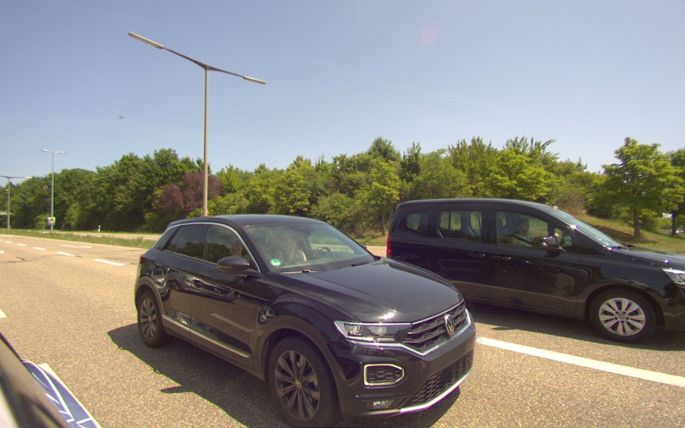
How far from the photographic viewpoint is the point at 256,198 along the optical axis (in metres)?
39.9

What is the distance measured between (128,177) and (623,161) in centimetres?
7090

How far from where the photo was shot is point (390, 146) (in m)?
40.7

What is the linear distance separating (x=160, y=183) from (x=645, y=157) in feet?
200

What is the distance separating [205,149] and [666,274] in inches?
663

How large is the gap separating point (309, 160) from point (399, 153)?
1841cm

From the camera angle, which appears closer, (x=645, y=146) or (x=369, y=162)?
(x=645, y=146)

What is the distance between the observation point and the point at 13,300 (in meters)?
6.76

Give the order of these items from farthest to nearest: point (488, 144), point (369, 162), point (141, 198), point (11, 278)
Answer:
point (141, 198) > point (369, 162) > point (488, 144) > point (11, 278)

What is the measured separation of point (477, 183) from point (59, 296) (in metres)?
29.7

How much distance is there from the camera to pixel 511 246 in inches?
200

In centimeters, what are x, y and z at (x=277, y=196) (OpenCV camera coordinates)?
(-679, -178, 4015)

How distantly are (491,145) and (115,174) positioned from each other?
58.4 metres

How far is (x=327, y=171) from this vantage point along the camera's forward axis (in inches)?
1671

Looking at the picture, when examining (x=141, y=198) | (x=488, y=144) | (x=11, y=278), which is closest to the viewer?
(x=11, y=278)

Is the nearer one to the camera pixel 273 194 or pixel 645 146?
pixel 645 146

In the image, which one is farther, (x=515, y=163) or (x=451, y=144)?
(x=451, y=144)

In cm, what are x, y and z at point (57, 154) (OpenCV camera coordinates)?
(-2980, -602, 3791)

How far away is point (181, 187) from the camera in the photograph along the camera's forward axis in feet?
162

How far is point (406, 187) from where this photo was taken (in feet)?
98.0

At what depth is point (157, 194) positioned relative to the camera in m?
53.4

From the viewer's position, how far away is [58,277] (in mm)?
9646

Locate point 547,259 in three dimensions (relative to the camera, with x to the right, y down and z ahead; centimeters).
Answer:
(281, 61, 475)
